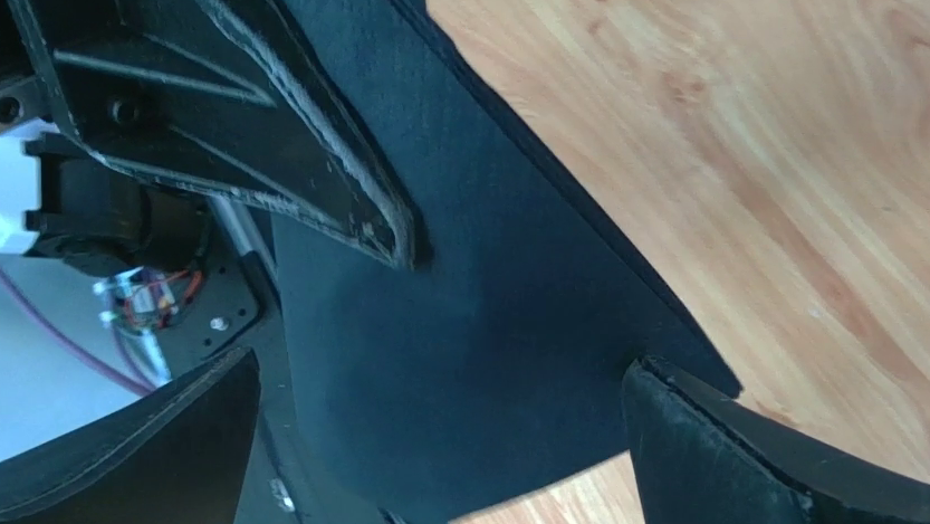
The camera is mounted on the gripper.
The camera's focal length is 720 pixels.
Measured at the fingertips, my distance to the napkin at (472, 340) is 1.1 centimetres.
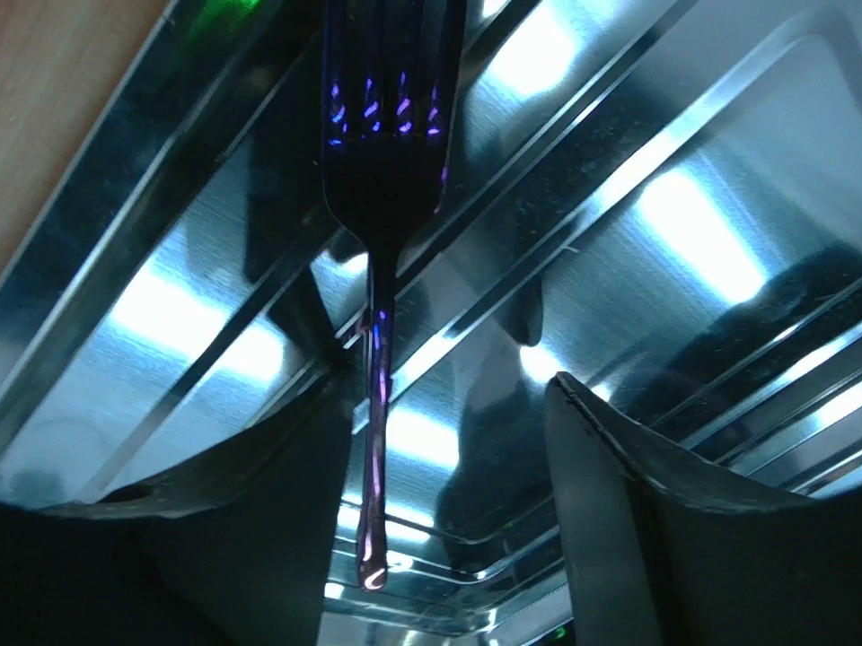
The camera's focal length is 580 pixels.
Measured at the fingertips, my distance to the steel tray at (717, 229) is 7.9 centimetres.
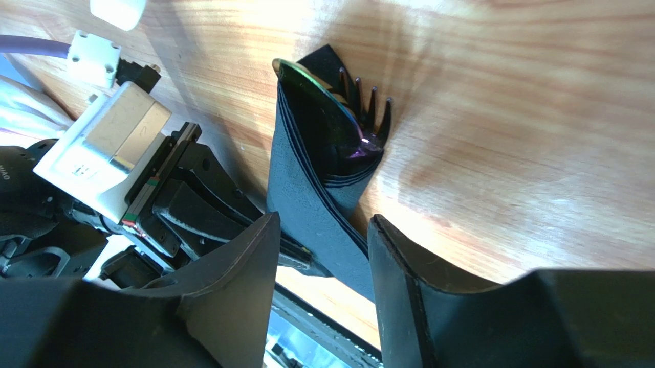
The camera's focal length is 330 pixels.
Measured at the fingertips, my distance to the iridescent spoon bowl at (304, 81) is 6.3 centimetres.
